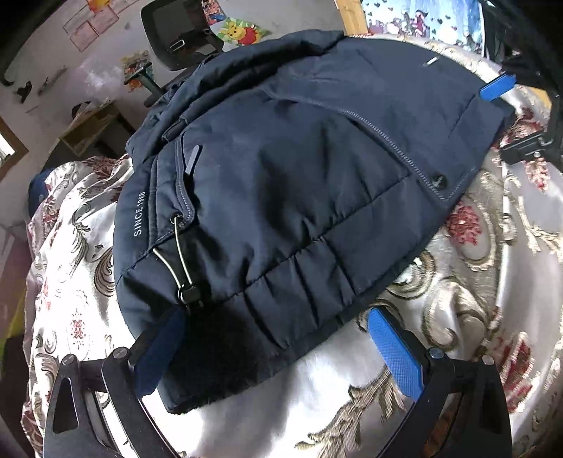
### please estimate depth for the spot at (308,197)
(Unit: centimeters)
11.6cm.

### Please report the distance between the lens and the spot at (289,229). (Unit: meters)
0.110m.

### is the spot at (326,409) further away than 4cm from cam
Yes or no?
Yes.

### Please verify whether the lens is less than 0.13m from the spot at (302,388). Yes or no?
Yes.

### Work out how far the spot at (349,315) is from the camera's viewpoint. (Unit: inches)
4.2in.

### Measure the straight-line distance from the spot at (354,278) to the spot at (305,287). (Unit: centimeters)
2.5cm.

